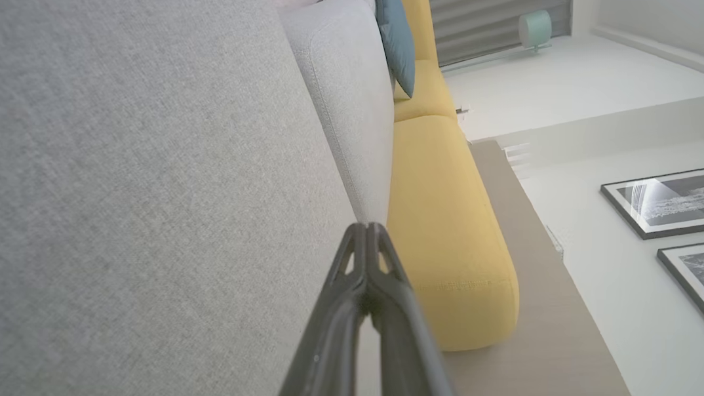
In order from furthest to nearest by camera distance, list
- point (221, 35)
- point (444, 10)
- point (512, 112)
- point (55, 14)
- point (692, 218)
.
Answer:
point (444, 10) → point (512, 112) → point (692, 218) → point (221, 35) → point (55, 14)

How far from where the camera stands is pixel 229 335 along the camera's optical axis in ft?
0.625

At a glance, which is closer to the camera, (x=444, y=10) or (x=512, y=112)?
(x=512, y=112)

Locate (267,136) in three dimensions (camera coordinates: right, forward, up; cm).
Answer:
(-7.0, 26.9, 5.1)

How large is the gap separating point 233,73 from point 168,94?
0.072 m

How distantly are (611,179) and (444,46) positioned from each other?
235.7 cm

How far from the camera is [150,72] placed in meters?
0.169

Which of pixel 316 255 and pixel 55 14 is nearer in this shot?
pixel 55 14

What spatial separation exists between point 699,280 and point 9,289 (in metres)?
1.741

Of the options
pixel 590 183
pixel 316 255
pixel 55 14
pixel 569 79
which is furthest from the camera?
pixel 569 79

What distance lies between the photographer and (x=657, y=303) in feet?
3.630

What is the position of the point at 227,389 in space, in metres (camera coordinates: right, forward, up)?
(-0.072, 0.183, -0.111)

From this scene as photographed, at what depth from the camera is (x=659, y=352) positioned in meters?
0.974

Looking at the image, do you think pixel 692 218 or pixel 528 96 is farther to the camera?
pixel 528 96

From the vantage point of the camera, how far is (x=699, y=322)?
1001mm

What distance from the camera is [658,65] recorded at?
6.840 ft

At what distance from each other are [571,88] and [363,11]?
178.9 centimetres

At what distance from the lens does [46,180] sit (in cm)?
11.9

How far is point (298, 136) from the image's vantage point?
1.094ft

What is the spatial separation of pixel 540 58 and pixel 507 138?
154.8 cm

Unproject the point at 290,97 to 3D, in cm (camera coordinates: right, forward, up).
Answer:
(-6.4, 33.9, 10.5)

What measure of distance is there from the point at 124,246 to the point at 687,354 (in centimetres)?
151.7

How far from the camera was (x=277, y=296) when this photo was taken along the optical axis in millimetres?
240
